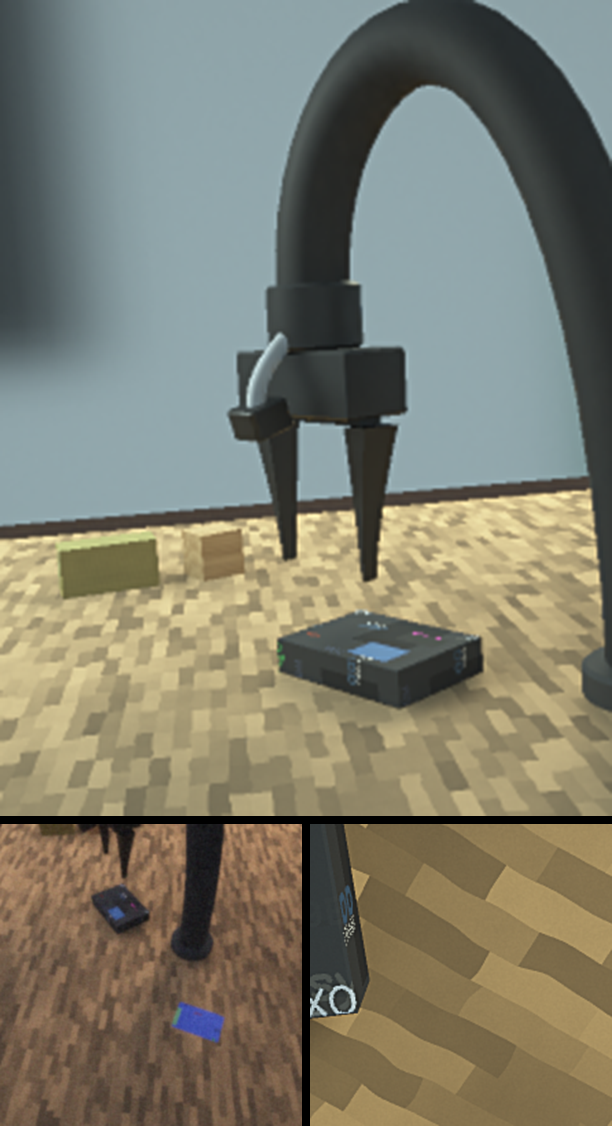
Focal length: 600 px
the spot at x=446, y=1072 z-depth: 185 millimetres
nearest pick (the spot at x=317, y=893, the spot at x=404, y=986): The spot at x=317, y=893
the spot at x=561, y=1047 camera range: 183 millimetres
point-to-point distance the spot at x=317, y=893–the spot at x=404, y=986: 46 millimetres
